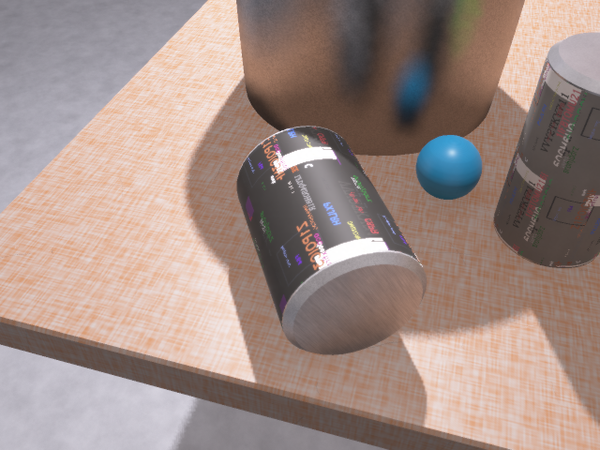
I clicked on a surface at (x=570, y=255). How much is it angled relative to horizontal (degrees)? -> Approx. 90°
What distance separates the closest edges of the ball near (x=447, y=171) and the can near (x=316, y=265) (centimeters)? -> Approx. 4.8 cm
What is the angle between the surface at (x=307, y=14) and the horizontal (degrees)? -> Approx. 89°
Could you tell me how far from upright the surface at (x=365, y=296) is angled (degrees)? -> Approx. 0°
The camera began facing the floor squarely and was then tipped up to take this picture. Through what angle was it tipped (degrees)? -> Approx. 46°
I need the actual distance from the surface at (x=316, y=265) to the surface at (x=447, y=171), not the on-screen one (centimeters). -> Approx. 14.7 cm
